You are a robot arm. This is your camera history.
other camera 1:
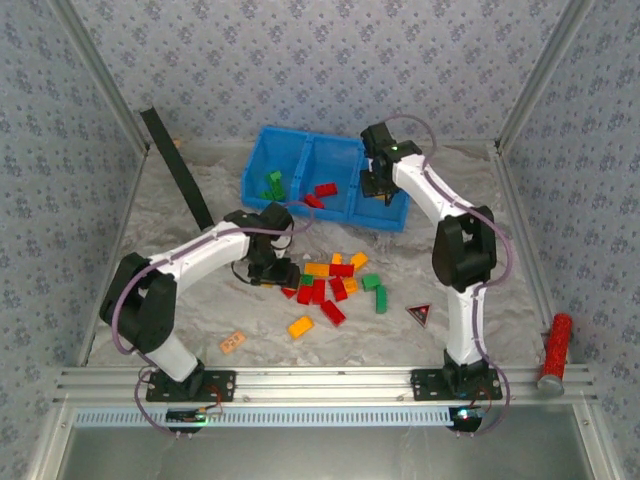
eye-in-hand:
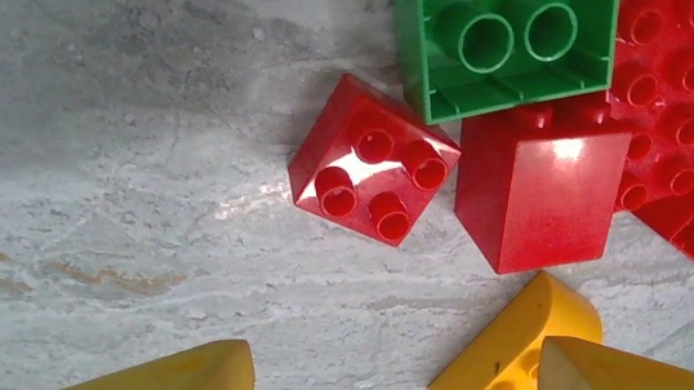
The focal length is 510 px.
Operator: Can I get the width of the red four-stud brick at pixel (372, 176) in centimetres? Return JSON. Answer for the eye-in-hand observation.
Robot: {"estimate_cm": 3.5}
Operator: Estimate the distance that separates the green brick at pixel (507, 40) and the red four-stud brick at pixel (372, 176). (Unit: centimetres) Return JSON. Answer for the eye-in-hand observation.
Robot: {"estimate_cm": 4.4}
